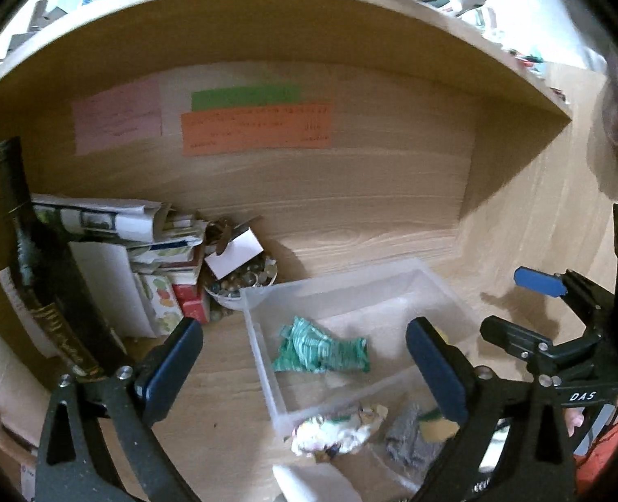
Query: Find the grey cloth. Give the pixel, then the depth in inches.
Result: (405, 437), 7.0 in
Query: Estimate how far from the lens point (322, 282) is.
Result: 11.6 in.
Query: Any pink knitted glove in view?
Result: No.
